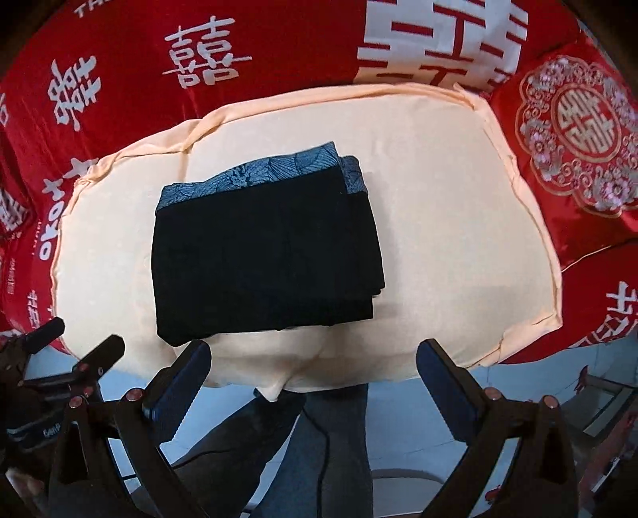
1. From where this photo was taken, how far away is the spot at 160,130? Tell me briefly.
Depth: 39.3 centimeters.
2. From where this photo was taken, how far away is the spot at 370,328? Tell me briefly.
Depth: 30.5 centimeters.
3. From where this photo was taken, how far away is the spot at 363,220? Tell me briefly.
Depth: 25.5 centimeters.
4. From where this photo was taken, how far away is the spot at 332,96? Tell me briefly.
Depth: 36.1 centimeters.
